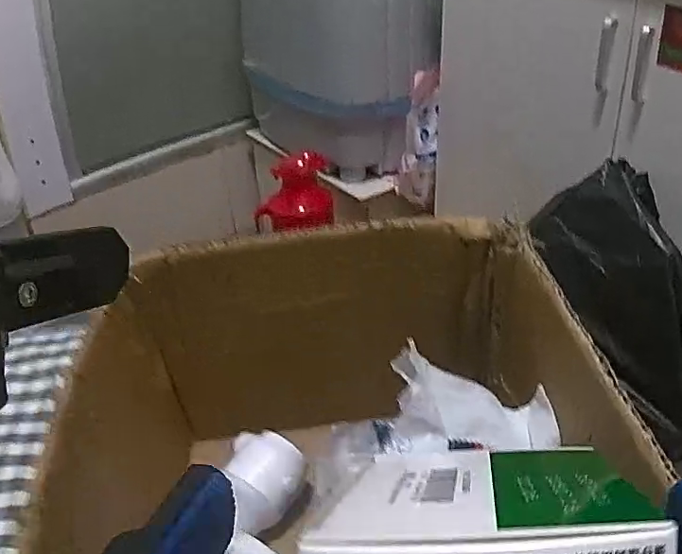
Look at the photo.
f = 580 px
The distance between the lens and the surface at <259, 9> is 1.124 m.
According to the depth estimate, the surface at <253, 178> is 1.476 m from the camera.
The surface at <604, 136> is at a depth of 0.691 m.
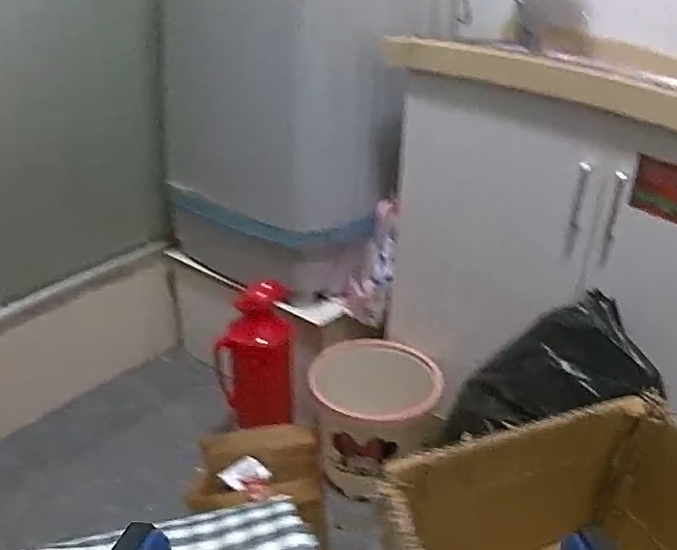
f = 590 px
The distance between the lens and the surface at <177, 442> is 1.176 m.
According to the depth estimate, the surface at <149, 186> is 1.297 m from the camera.
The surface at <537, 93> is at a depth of 0.789 m.
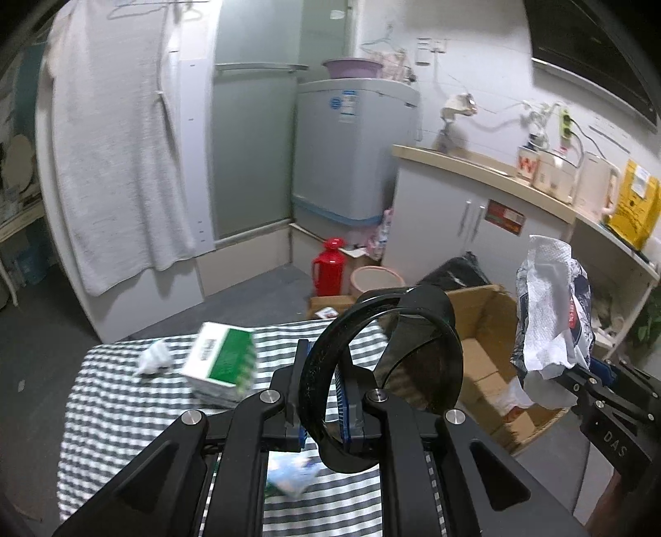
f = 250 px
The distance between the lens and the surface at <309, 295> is 1.331 m.
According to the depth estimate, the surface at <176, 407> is 0.290 m from the camera.
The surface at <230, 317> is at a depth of 1.160 m.
